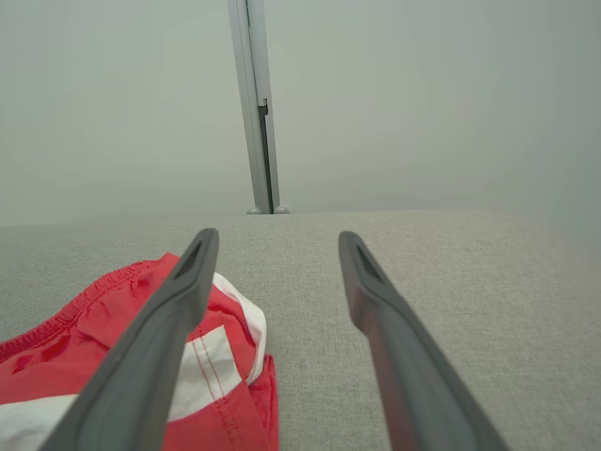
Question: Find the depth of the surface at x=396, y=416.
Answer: 0.064 metres

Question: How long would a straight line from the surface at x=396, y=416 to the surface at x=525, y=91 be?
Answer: 0.760 metres

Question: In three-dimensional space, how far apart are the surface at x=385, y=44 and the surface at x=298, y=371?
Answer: 0.610 metres

